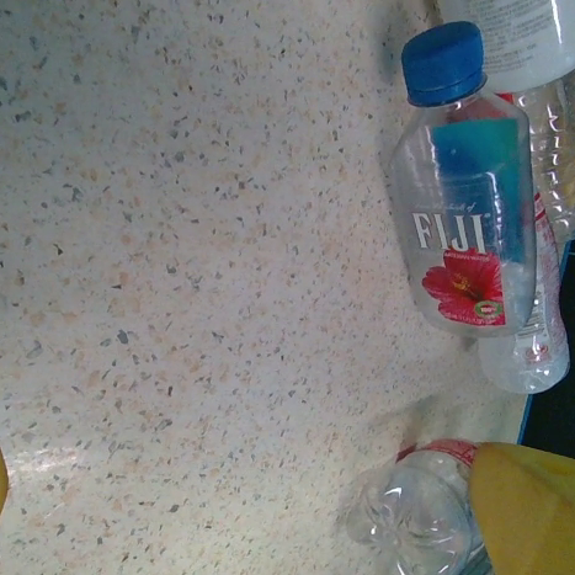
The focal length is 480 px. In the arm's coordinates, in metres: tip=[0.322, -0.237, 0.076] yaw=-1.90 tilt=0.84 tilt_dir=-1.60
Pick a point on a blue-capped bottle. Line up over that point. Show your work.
Blue-capped bottle: at (459, 165)
Where the gripper would land: (73, 373)
Offset right in the picture ≈ 0.163 m
Offset up in the picture ≈ 0.058 m
Picture right, in the arm's axes = (cos(yaw), sin(yaw)) = (cos(-1.90), sin(-1.90)) = (-0.323, -0.946)
Picture up, in the arm's axes = (-sin(yaw), cos(yaw)) = (0.946, -0.323)
Move = offset right · picture right + offset up · picture up = 0.163 · (-0.323, -0.946) + 0.058 · (0.946, -0.323) = (0.002, -0.173) m
New position = tip + move = (0.322, -0.237) + (0.002, -0.173) = (0.324, -0.410) m
Distance to move = √(0.002² + (-0.173)²) = 0.173 m
Lined up to begin with (within 0.02 m)? 0.173 ≥ 0.02, so no
